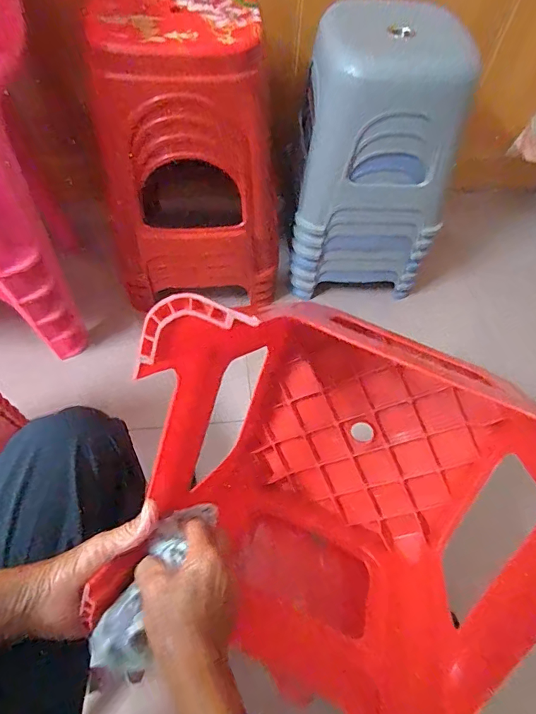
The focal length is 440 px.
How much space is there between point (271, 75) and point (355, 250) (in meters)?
0.369

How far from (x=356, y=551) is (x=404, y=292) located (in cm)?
72.6

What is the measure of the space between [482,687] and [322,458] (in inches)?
10.22

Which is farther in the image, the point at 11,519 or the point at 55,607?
the point at 11,519

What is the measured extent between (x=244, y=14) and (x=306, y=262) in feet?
1.444

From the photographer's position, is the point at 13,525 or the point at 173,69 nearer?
the point at 13,525

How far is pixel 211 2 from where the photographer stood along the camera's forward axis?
720 mm

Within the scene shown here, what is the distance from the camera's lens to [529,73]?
3.434 ft

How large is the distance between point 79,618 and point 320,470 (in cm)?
29.6

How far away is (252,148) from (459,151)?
2.300ft

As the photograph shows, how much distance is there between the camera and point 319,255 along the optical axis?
955mm

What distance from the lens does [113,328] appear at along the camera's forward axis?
97.0 cm

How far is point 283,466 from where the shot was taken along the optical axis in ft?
1.779

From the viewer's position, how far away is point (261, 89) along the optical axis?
2.354ft

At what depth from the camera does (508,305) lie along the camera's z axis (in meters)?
1.204

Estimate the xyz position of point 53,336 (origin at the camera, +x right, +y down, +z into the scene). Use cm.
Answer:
(-43.1, -3.9, 89.1)

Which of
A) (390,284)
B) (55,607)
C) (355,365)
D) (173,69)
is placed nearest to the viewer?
(55,607)

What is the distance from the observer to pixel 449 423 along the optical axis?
0.465 meters

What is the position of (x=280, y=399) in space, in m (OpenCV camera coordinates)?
(0.015, 0.051, 0.518)

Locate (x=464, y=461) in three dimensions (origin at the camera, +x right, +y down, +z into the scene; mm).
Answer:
(214, 114, 470)

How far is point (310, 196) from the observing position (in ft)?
2.818

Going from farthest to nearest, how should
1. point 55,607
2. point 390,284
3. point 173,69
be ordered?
point 390,284, point 173,69, point 55,607

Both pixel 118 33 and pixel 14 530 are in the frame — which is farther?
pixel 118 33
